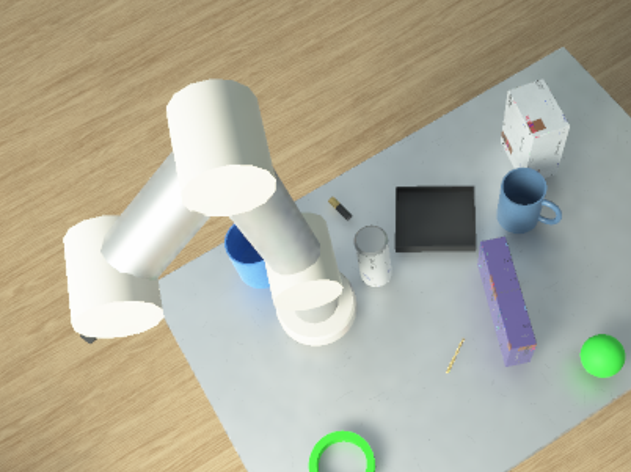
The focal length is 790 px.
### Guess how far the box at (506, 301) is from the lens.
A. 1.19m
B. 1.90m
A

### Is the surface at (441, 102) nearer the camera than the mug at (523, 193), or is it the reverse?
A. the mug at (523, 193)
B. the surface at (441, 102)
A

### Distance of the can at (372, 256) from the lens?
A. 2.55m
B. 1.21m
B

### Tell me the distance from the camera to the surface at (339, 319).
A. 0.19m
B. 0.68m
C. 1.27m
D. 0.36m
C

### Estimate the camera's range to the surface at (462, 196).
A. 1.38m
B. 0.85m
A

### What distance is the surface at (542, 91) from the camera at?
A. 1.27m
B. 2.58m
A

